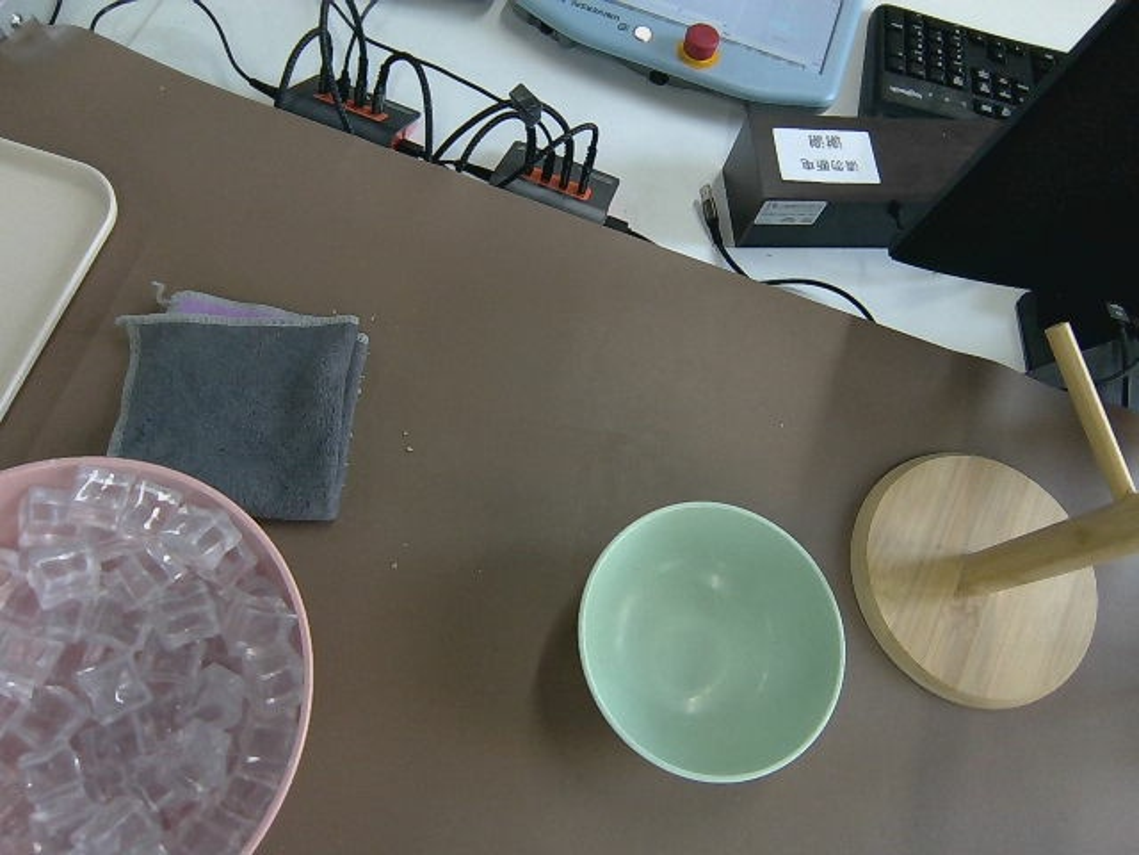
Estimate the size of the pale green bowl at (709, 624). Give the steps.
Real span ≈ 13.3 cm
Opposite edges: (711, 503), (711, 781)
Apparent span = 781 − 503 = 278 px
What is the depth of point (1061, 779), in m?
0.458
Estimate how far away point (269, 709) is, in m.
0.349
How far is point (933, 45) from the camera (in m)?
0.757
